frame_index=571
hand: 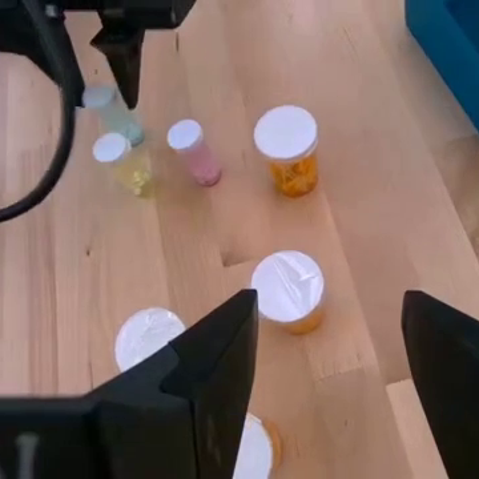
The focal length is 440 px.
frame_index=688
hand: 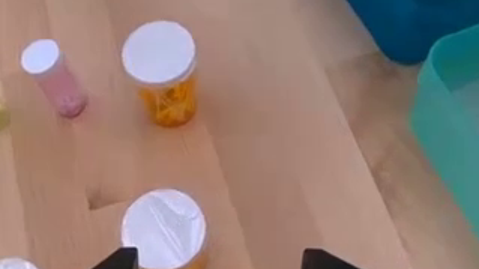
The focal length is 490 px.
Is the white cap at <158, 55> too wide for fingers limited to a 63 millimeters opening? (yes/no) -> no
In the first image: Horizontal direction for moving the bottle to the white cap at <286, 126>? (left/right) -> right
